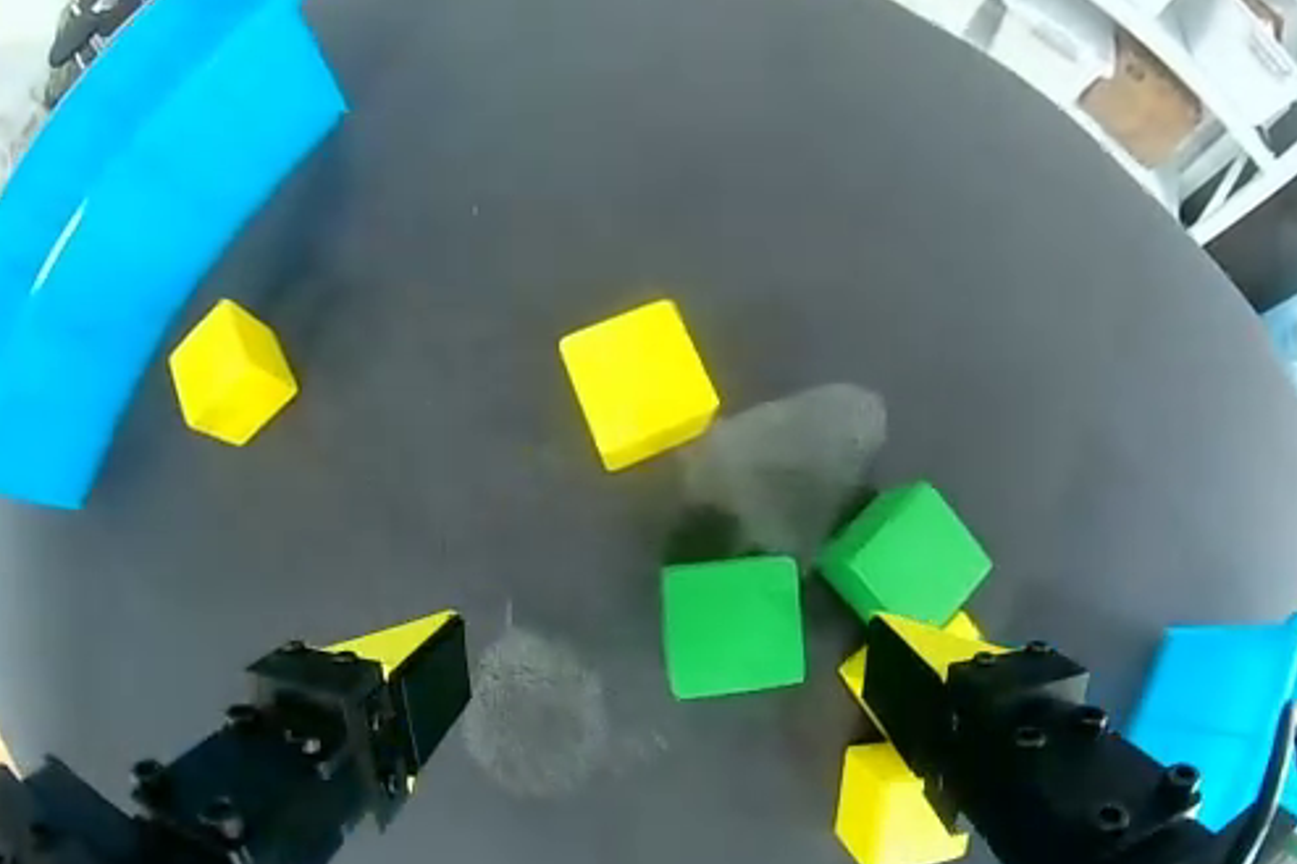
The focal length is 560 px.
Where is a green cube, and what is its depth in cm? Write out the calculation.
Pixel: (731, 610)
Edges: (665, 633), (799, 620)
Apparent size = √((799 - 665)² + (633 - 620)²) = 135 px
Real size ≈ 2.8 cm
Depth = focal length · real size / apparent size = 560 · 2.8 / 135 = 11.6 cm
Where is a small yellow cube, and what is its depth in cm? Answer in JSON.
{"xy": [888, 825], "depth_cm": 10.0}
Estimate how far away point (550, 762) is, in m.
0.13
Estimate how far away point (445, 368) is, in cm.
15.1
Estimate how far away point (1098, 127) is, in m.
0.92
